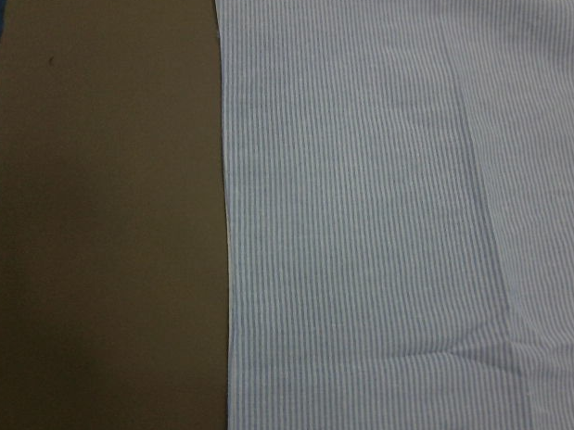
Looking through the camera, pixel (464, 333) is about 20 cm away.
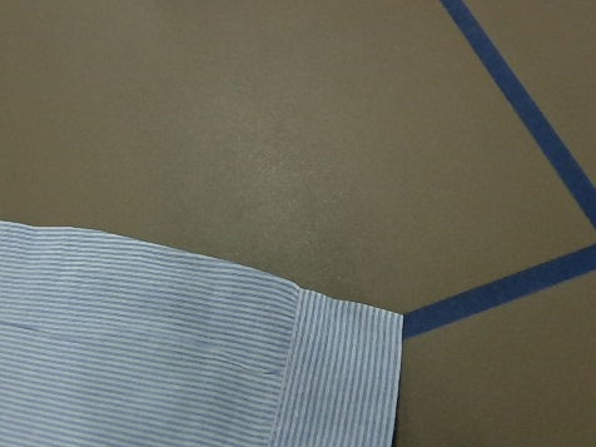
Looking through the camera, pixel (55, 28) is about 35 cm away.
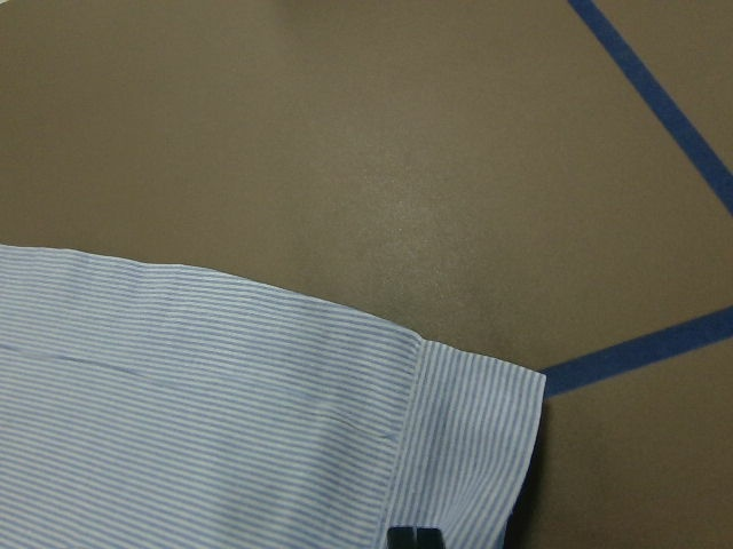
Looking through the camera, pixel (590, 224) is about 21 cm away.
